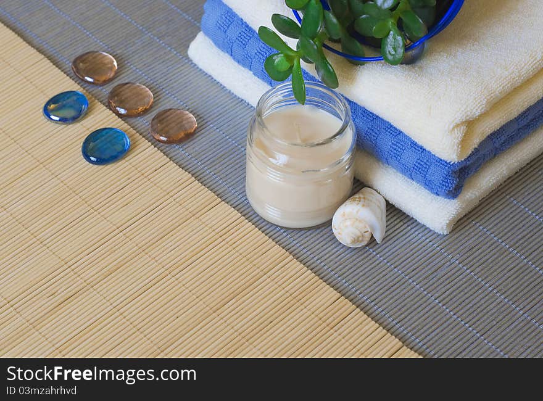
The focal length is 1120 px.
1. How much is the distance from the spiral seashell at pixel x=360, y=219 to the flat glass stone at pixel x=105, y=145?
[a] 0.12 meters
[b] 0.18 meters
b
2. Check whether the distance from the camera to the glass candle jar exceeds 2 meters.
[a] Yes
[b] No
b
3. Looking at this photo, what's the depth of the flat glass stone at pixel x=105, y=145?
[a] 0.74 meters
[b] 0.35 meters
a
4. What's the straight distance from the glass candle jar at pixel x=299, y=156 over to the candle jar rim at pixel x=310, y=100?
[a] 0.09 meters
[b] 0.05 meters
[c] 0.07 meters
b
5. What depth does the camera see the spiral seashell at?
[a] 1.27 meters
[b] 0.68 meters
b
6. How far is the amber glass pebble at pixel x=173, y=126 from me, looking through this camera?
[a] 1.88 meters
[b] 0.76 meters
[c] 1.19 meters
b
7. Estimate depth: the green succulent leaf at pixel x=298, y=82.
[a] 1.37 meters
[b] 0.67 meters
b
